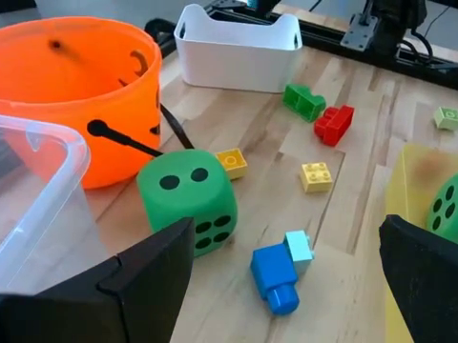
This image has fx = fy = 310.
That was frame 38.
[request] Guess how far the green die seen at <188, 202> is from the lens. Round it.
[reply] 27 cm
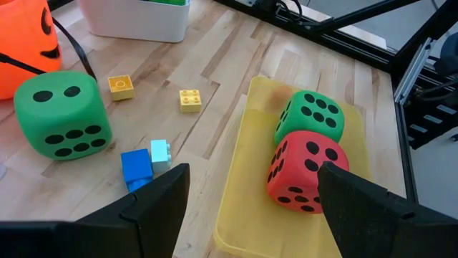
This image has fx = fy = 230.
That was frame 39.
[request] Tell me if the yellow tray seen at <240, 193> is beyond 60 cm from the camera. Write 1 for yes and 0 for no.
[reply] 0
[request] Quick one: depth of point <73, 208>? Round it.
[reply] 26 cm
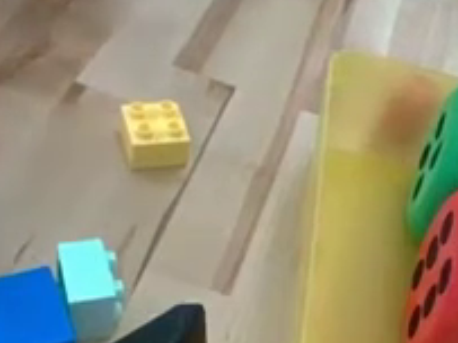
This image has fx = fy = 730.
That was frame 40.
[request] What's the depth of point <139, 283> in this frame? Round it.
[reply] 36 cm
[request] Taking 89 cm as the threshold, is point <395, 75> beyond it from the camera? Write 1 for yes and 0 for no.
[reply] 0
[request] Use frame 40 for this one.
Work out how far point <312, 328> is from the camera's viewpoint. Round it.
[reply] 36 cm
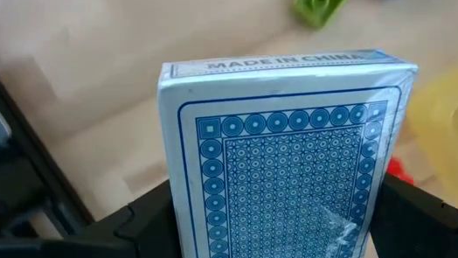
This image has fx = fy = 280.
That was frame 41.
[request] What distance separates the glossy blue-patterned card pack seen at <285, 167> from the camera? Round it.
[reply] 8 cm
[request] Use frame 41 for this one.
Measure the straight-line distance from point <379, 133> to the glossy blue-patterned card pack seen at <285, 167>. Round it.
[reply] 3 cm
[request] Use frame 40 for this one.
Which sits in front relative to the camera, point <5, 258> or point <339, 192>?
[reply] point <5, 258>
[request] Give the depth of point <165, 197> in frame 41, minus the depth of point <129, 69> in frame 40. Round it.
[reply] -39 cm
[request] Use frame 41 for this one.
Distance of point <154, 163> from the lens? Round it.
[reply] 27 cm
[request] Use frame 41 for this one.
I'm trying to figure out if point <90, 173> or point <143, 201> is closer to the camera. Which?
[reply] point <143, 201>
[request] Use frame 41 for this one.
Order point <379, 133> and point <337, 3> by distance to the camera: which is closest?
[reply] point <379, 133>
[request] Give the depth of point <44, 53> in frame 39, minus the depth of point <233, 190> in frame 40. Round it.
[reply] -11 cm
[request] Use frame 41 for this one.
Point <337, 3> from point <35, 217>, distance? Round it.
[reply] 32 cm
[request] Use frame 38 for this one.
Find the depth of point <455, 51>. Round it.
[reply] 66 cm
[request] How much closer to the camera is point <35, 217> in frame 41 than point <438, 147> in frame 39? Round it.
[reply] 154 cm
